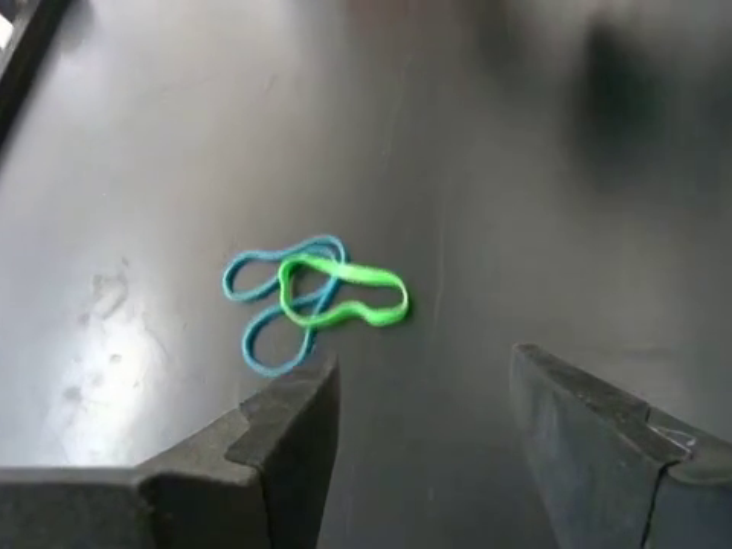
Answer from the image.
* **depth order pixel (328, 336) vs pixel (648, 526) - farther:** pixel (328, 336)
* **depth order pixel (659, 285) vs pixel (8, 177) - farther:** pixel (8, 177)
* **depth order pixel (548, 404) vs pixel (722, 436) - farther:** pixel (722, 436)
* **estimated depth of pixel (687, 481):** 53 millimeters
